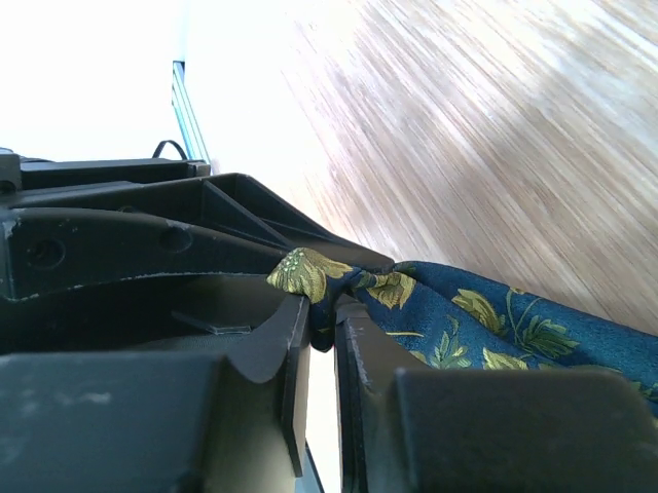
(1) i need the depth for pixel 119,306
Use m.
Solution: approx. 0.139 m
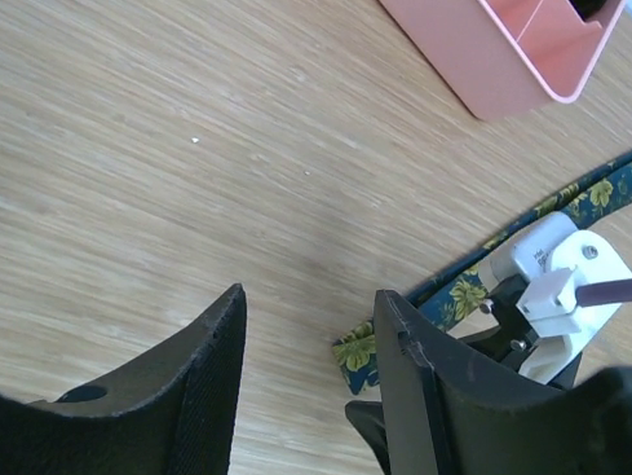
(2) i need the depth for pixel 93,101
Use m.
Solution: approx. 0.300 m
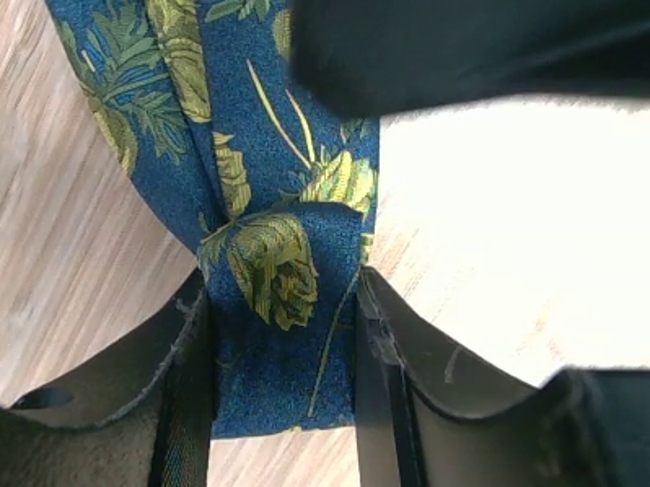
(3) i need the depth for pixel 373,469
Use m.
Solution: approx. 0.095 m
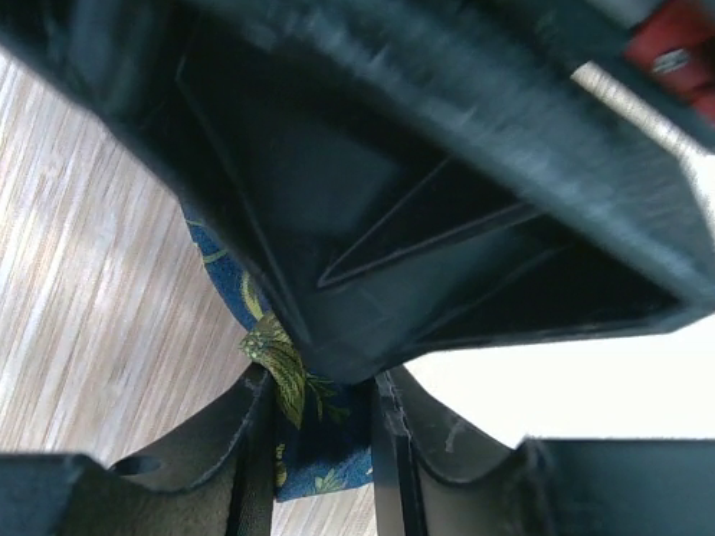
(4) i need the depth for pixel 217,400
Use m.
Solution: approx. 0.102 m
